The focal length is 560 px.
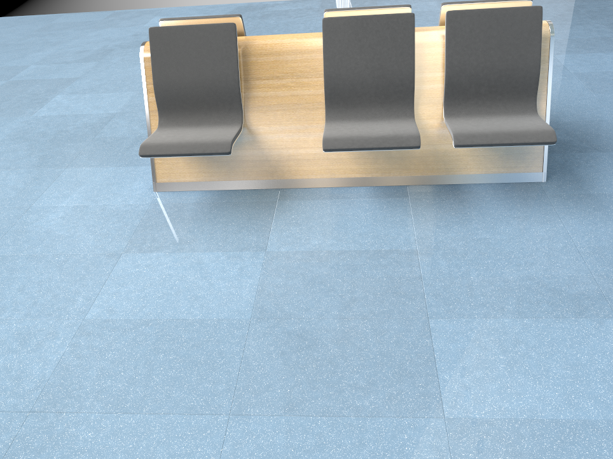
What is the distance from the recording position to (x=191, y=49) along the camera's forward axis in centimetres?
311

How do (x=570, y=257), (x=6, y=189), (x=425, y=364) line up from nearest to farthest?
(x=425, y=364)
(x=570, y=257)
(x=6, y=189)

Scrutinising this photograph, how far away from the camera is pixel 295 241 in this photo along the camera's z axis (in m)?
2.85

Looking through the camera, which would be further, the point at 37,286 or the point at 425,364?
the point at 37,286

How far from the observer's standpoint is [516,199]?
304 cm

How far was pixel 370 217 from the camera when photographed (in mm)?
2990

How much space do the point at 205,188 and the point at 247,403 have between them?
5.40 ft

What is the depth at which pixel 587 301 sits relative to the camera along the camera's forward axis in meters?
2.34

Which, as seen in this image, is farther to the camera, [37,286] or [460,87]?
[460,87]

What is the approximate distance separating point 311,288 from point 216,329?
460mm

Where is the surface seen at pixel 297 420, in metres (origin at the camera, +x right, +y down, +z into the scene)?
(-0.03, 0.66, 1.94)

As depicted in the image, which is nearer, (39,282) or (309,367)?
(309,367)

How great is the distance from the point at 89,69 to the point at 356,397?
4.88 metres

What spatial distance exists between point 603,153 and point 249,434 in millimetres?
2753

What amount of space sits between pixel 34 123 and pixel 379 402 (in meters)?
3.79

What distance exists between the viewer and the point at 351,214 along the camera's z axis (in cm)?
302

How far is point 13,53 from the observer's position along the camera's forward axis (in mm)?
6400

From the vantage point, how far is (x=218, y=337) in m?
2.30

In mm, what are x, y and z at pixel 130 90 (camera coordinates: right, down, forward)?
(-1567, -1242, 5018)

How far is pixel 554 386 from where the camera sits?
198 centimetres

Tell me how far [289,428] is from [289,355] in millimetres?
337

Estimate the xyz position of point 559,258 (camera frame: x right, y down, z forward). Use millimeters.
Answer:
(1162, 131, 2590)

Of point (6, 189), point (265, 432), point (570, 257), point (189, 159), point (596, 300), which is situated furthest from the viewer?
point (6, 189)
